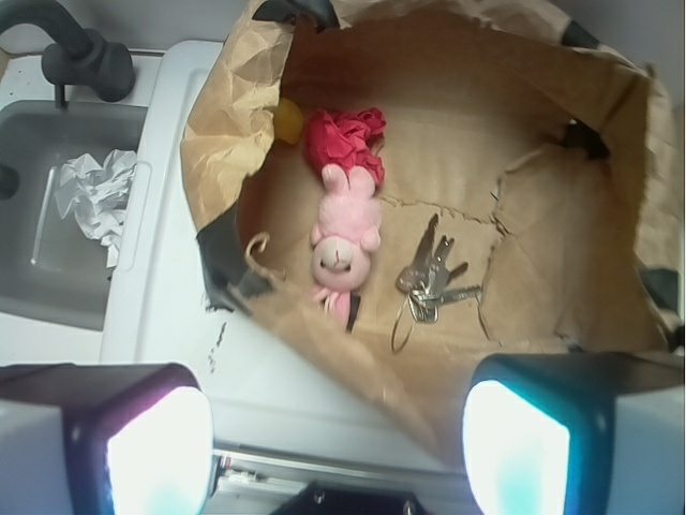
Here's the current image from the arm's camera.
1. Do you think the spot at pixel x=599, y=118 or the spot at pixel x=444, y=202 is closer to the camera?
the spot at pixel x=599, y=118
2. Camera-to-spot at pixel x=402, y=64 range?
24.0 cm, roughly.
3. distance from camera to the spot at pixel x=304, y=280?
Its depth is about 24.9 cm.
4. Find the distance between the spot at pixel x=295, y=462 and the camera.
The camera is 24.1 cm from the spot at pixel x=295, y=462.
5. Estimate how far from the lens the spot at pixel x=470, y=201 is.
It's 25.9 cm away.
